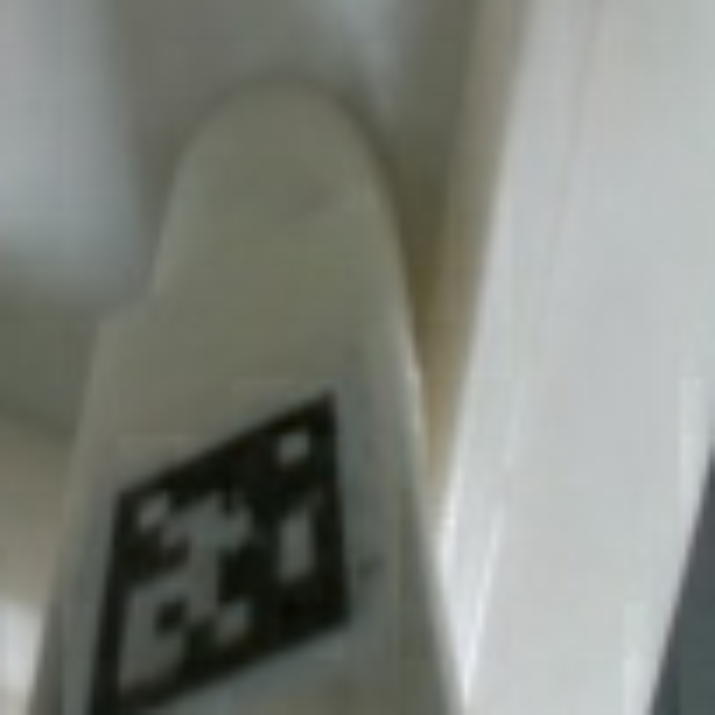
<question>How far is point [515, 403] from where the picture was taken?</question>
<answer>It's about 12.4 cm away.</answer>
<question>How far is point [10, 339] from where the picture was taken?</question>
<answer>It's about 14.7 cm away.</answer>
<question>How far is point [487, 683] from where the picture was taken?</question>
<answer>It's about 13.2 cm away.</answer>
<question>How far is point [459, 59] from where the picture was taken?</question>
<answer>It's about 14.1 cm away.</answer>
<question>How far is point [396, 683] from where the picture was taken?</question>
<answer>It's about 7.1 cm away.</answer>
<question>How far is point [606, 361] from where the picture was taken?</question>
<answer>It's about 12.3 cm away.</answer>
